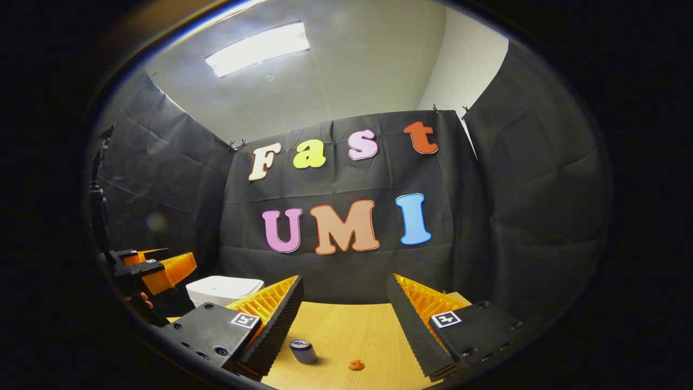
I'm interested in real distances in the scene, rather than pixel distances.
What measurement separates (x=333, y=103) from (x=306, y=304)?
260.8 centimetres

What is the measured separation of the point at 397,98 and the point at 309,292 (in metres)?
2.756

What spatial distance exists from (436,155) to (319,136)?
82.3cm

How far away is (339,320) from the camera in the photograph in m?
0.661

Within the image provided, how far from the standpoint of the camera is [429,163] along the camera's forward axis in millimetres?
936

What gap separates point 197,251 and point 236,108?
2.251 metres

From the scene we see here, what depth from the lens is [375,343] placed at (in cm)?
45.8

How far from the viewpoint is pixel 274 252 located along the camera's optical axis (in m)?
1.012

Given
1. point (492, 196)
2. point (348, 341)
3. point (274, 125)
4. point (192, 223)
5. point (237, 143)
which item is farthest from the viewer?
point (274, 125)

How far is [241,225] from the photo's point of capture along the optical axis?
1.128m

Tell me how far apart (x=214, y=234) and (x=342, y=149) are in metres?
1.196

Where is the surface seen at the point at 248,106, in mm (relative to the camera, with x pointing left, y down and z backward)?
(1317, -1695, -1861)

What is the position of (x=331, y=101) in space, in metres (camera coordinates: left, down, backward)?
(0.142, -1.735, -2.016)

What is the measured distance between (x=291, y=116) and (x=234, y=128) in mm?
983

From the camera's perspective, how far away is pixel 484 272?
2.252 feet

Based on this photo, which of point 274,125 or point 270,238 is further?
point 274,125

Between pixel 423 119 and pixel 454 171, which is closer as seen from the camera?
pixel 454 171

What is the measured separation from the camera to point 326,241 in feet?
3.104

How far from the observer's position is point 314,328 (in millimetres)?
595

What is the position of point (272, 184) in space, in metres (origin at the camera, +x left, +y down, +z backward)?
(0.476, -0.217, -1.147)

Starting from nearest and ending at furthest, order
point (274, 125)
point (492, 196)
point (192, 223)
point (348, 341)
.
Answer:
point (348, 341)
point (492, 196)
point (192, 223)
point (274, 125)

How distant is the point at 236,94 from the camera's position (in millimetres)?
1575
